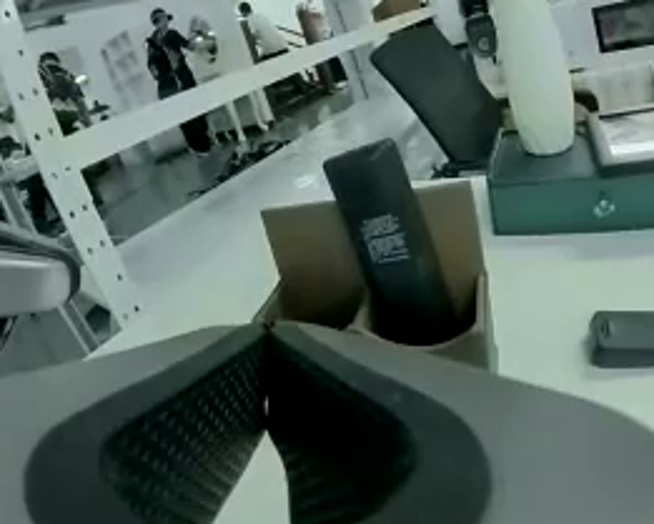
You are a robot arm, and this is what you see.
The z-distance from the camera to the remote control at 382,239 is 24.8 cm.
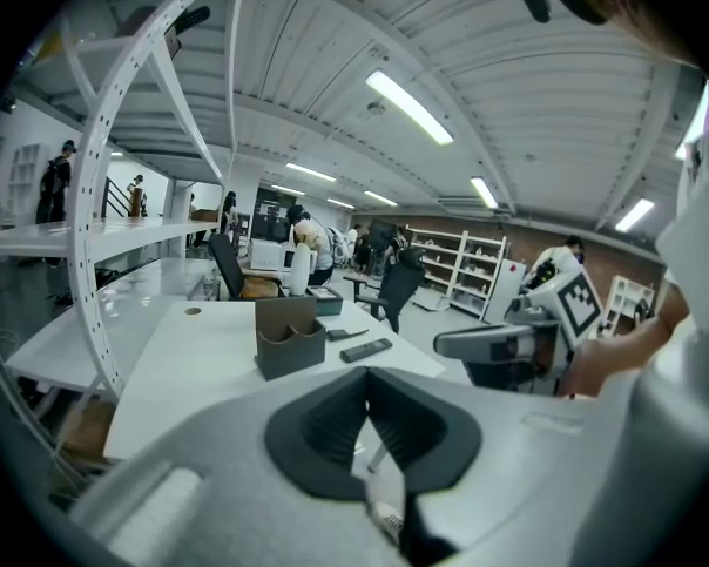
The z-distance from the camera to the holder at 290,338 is 37.1 cm.
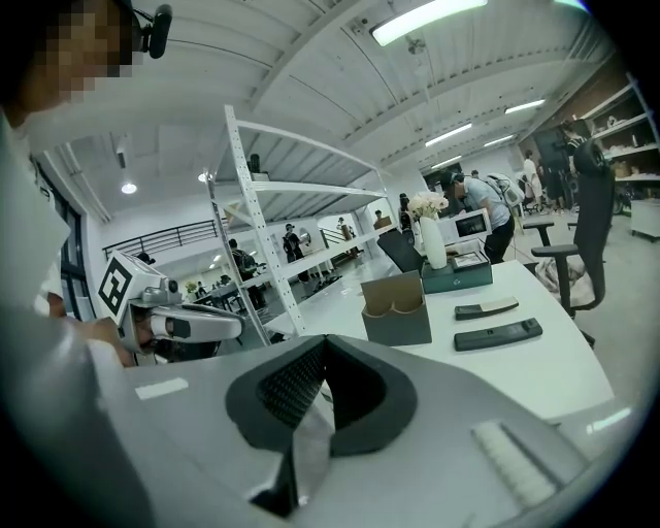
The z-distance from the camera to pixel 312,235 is 463.1 cm.
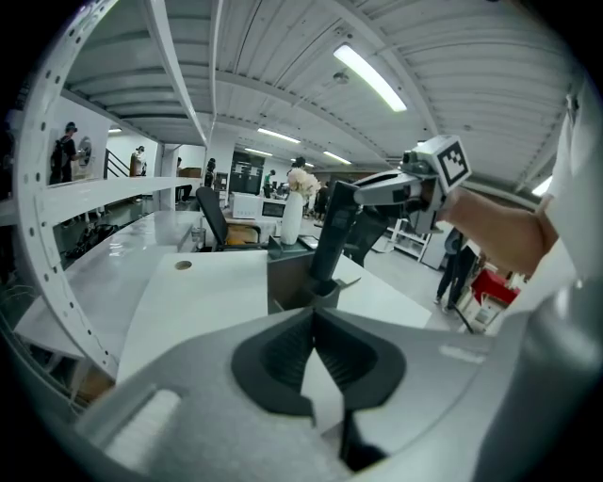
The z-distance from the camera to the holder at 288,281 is 26.0 cm.
